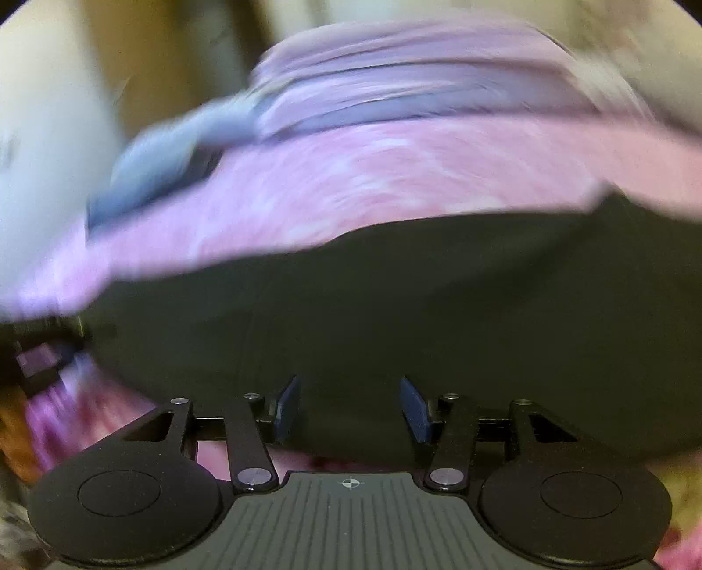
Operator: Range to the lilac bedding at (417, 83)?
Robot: 58.5 cm.
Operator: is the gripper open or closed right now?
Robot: the gripper is open, with a gap between its two fingers.
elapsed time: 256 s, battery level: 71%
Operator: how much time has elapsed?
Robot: 256 s have elapsed.
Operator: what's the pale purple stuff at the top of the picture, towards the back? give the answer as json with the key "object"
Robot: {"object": "stack of folded lilac bedding"}
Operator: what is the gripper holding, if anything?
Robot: nothing, it looks empty
